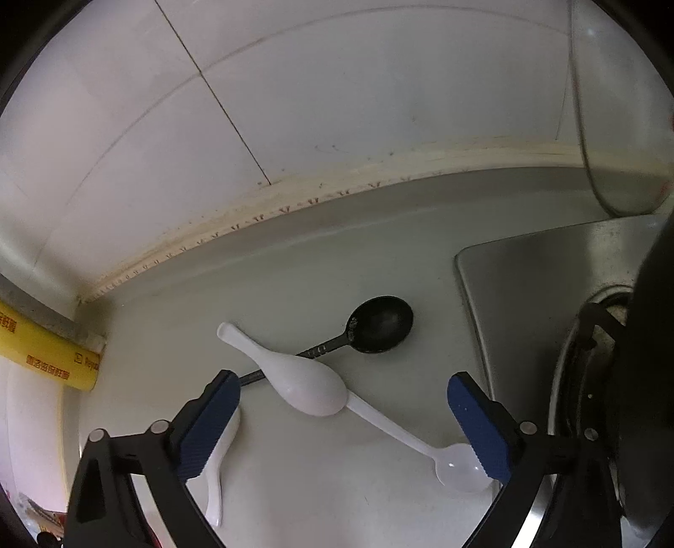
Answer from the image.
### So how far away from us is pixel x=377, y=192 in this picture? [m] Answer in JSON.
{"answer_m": 0.215}

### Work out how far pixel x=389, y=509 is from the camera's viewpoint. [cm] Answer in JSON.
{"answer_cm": 13.6}

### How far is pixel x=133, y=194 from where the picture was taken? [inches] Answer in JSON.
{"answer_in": 7.5}

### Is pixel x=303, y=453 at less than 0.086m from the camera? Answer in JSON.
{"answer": false}

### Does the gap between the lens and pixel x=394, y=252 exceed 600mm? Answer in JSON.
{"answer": false}

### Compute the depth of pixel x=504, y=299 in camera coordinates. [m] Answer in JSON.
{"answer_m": 0.168}

